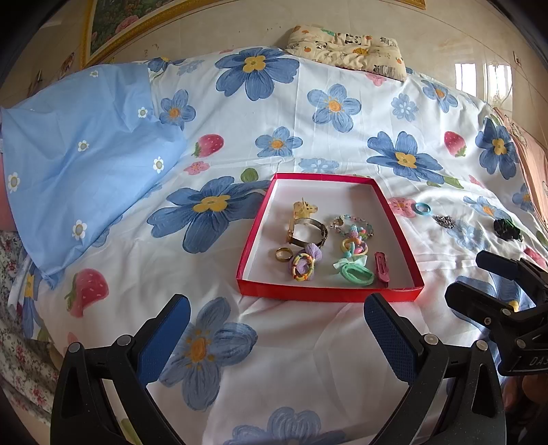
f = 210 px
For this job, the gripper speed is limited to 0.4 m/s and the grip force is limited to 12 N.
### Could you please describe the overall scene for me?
A shallow open box holding hair accessories and bracelet-like items sits on a surface covered with floral and strawberry-print fabric. A few more small items lie on the fabric to the right, and a patterned cushion or folded cloth rests at the back. Black gripper parts are visible along the bottom and right edges.

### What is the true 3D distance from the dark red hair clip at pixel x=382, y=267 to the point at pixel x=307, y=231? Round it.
Approx. 0.14 m

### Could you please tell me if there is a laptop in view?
No, there isn't.

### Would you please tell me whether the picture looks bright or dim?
The picture looks bright, and most things are clearly visible.

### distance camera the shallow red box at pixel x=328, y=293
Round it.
Approx. 0.22 m

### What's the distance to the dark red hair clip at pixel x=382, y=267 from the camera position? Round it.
Approx. 0.25 m

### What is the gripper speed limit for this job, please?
The gripper speed limit is 0.4 m/s.

